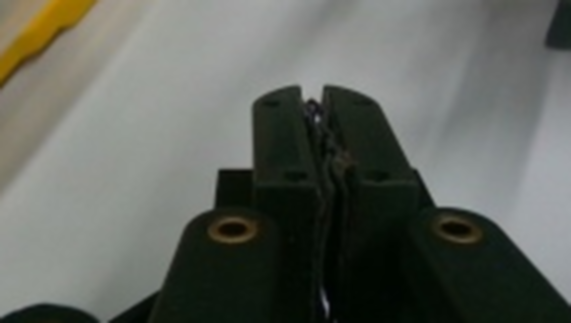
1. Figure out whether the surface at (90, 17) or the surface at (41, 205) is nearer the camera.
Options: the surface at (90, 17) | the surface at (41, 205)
the surface at (41, 205)
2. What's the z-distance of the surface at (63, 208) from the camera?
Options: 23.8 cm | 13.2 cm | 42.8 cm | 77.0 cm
23.8 cm
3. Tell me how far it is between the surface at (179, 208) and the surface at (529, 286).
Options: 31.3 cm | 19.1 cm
19.1 cm
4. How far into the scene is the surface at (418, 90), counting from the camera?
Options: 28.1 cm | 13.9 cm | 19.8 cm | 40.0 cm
28.1 cm
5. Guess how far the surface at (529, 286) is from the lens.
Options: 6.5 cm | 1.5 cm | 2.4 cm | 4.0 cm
6.5 cm
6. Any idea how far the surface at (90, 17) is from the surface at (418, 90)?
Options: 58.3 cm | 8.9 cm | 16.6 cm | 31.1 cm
16.6 cm
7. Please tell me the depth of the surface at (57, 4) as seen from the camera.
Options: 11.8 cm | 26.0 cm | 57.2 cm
26.0 cm
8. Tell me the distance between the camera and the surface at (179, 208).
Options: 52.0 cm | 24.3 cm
24.3 cm
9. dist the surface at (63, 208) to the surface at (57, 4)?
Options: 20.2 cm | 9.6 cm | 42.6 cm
9.6 cm
